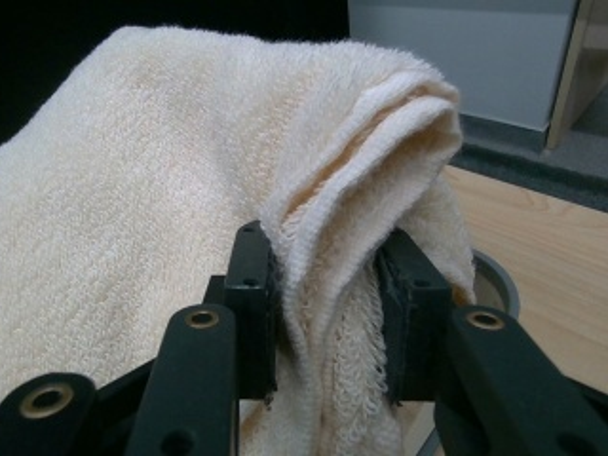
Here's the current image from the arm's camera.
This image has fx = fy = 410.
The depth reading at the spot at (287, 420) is 85 millimetres.
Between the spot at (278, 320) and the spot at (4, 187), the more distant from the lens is the spot at (4, 187).
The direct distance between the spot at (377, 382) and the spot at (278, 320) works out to 24 millimetres.
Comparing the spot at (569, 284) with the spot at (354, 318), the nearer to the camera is the spot at (354, 318).
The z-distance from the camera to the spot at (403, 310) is 76 millimetres.
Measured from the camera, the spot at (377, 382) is 84 millimetres away.
